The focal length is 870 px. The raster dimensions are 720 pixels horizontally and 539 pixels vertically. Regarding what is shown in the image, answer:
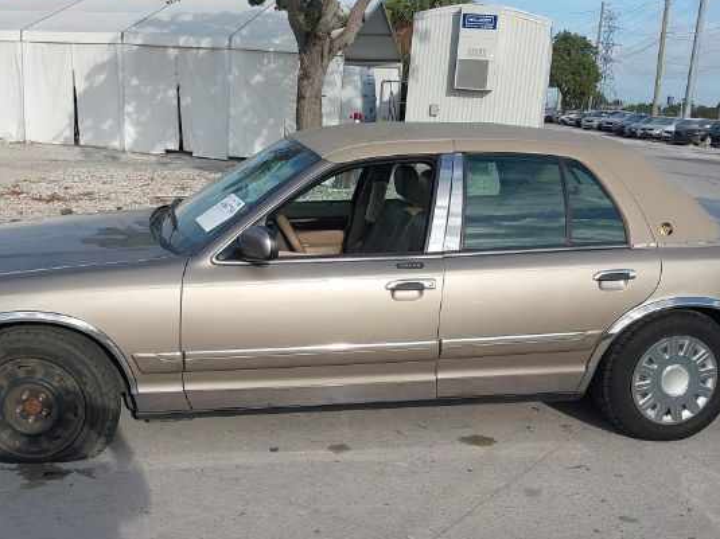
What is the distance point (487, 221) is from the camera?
4.33 m

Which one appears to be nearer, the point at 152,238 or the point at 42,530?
the point at 42,530

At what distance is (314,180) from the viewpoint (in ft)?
13.7

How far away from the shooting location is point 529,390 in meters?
4.44

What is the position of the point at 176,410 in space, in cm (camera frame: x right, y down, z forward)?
(-87, 67, 410)

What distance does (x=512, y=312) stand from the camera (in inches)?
167

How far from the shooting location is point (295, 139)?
4.88 metres

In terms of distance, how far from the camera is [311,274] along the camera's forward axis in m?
4.06

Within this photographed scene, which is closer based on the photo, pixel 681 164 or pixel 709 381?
pixel 709 381

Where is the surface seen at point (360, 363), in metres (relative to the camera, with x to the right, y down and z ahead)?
(0.00, 0.45, 4.16)

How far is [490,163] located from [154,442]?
2217mm

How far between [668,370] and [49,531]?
3.09 metres

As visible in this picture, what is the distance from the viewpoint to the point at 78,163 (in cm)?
1837

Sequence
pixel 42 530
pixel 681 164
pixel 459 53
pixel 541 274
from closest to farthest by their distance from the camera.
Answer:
1. pixel 42 530
2. pixel 541 274
3. pixel 459 53
4. pixel 681 164

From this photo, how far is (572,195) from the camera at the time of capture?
4.47 metres

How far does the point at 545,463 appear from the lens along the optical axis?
433 centimetres

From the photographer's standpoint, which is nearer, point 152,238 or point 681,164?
point 152,238

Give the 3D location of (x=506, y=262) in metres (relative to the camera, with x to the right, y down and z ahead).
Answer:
(0.72, -0.03, 4.26)

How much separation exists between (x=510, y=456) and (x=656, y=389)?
855 mm

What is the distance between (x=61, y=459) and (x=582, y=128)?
183 feet

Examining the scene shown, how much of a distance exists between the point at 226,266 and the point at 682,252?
233 centimetres

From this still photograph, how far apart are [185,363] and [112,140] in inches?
725

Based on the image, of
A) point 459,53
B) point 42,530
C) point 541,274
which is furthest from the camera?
point 459,53
